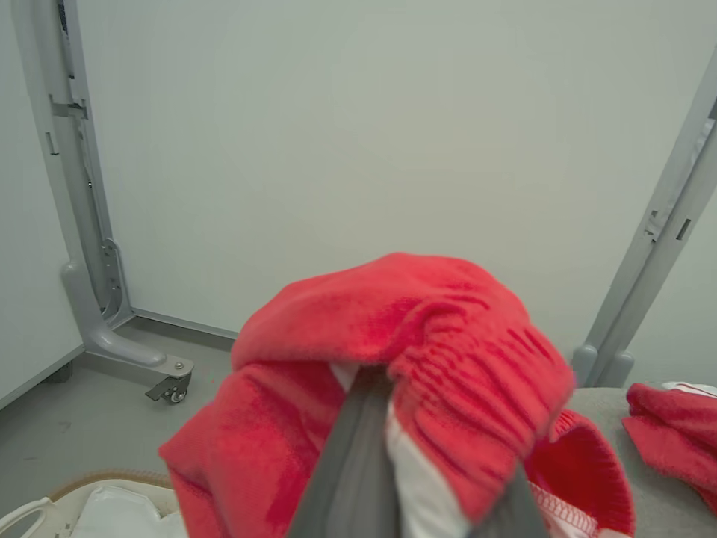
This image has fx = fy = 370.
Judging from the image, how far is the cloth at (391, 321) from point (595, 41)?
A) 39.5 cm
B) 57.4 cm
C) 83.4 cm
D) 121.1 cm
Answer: B
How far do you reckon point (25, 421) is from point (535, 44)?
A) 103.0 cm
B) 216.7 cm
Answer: A
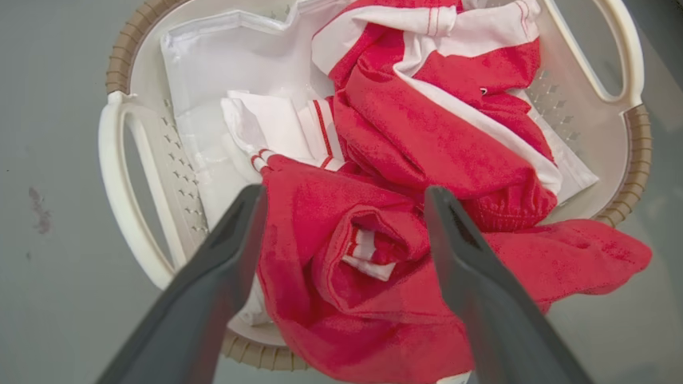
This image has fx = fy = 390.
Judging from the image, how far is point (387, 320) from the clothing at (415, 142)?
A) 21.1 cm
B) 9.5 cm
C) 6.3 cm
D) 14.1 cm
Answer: B
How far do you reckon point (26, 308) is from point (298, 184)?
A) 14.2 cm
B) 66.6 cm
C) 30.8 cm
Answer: C
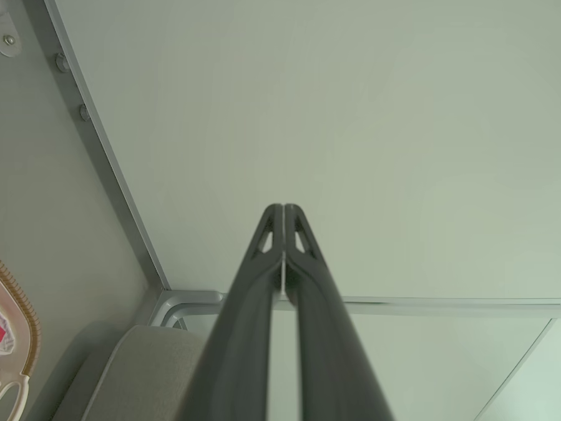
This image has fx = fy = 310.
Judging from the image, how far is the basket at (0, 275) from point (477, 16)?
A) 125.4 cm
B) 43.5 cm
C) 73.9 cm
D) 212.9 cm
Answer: C
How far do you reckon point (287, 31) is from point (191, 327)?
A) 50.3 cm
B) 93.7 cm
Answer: B
